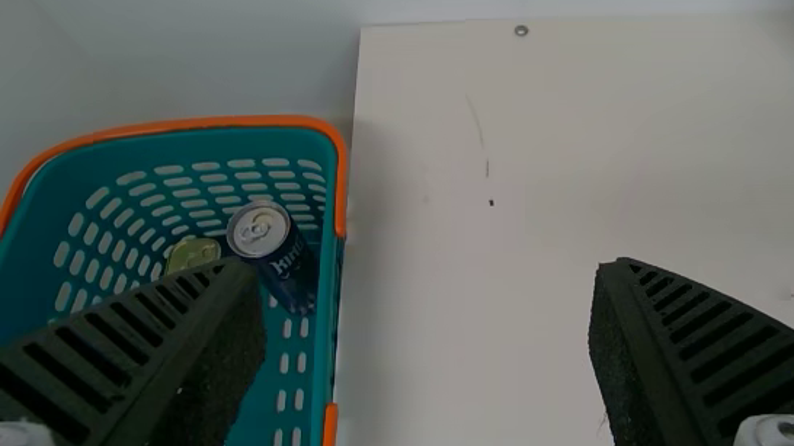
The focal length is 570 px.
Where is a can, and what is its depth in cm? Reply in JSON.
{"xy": [195, 252], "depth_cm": 59.1}
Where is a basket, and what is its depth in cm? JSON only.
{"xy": [95, 212], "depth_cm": 51.4}
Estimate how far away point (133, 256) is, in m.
0.557
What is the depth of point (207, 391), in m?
0.092
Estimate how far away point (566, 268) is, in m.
0.471
